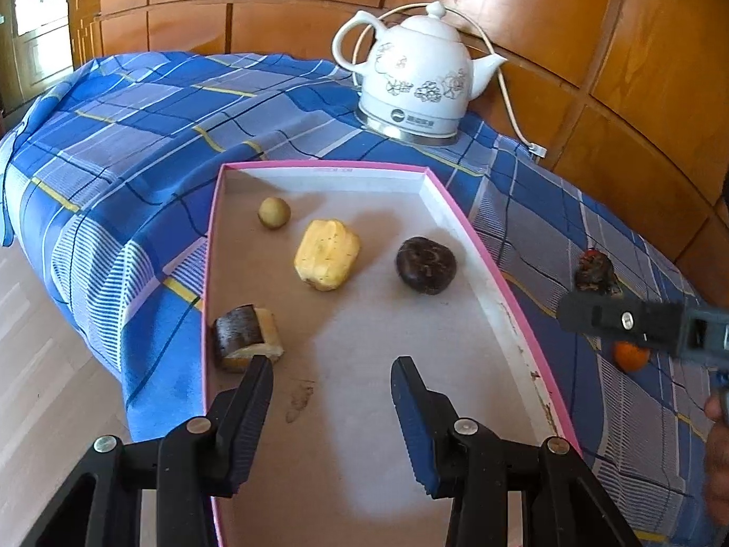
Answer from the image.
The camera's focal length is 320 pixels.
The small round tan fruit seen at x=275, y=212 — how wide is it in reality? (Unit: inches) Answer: Roughly 1 in.
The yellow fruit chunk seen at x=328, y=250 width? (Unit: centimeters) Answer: Approximately 4 cm.
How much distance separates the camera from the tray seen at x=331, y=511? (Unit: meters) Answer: About 0.13 m.
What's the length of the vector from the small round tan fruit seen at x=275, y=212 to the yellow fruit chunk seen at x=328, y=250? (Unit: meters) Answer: The distance is about 0.06 m.
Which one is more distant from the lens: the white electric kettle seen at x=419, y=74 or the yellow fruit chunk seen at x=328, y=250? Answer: The white electric kettle is more distant.
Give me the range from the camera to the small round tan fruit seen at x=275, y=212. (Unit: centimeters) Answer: It's roughly 23 cm from the lens.
